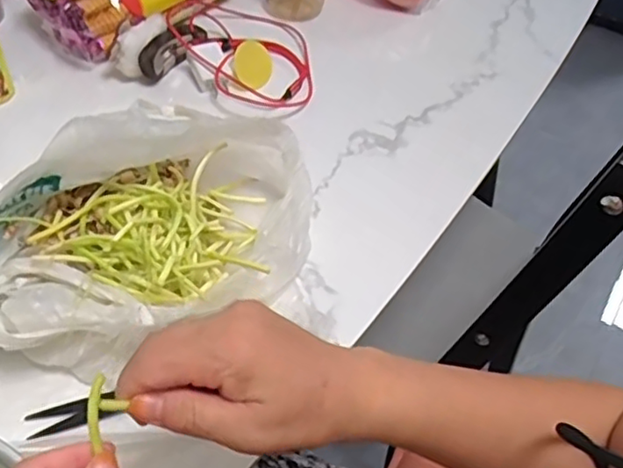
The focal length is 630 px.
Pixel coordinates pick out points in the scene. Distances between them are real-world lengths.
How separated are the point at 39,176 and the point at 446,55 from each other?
556 millimetres

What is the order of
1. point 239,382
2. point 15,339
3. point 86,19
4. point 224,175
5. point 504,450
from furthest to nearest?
point 86,19, point 224,175, point 15,339, point 504,450, point 239,382

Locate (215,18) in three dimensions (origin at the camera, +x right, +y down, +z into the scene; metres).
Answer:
(-0.116, -0.260, 0.759)

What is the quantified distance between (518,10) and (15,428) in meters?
0.77

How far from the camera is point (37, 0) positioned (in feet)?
2.32

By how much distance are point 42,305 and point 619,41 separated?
7.466ft

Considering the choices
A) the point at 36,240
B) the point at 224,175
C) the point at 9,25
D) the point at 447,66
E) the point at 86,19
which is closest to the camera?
the point at 36,240

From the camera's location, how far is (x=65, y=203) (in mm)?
547

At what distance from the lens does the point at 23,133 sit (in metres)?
0.73

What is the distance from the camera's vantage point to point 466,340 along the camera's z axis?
639mm

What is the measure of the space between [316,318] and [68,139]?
25.1 cm

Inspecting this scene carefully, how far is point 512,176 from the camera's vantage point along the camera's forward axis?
165.1cm

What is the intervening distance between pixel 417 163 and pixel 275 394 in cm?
43.1

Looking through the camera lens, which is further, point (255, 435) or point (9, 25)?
point (9, 25)

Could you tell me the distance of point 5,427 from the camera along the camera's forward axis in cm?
43.7

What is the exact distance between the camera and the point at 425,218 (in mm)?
655

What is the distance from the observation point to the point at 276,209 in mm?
540

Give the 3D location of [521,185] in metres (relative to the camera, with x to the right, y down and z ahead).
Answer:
(0.558, -0.128, 1.676)

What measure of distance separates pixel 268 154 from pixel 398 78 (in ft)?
1.21

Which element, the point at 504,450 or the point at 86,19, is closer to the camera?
the point at 504,450

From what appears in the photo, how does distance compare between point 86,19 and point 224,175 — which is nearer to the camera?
point 224,175

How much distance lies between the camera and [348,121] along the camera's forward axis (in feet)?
3.04

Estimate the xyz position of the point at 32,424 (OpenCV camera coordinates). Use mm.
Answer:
(-196, 134, 440)
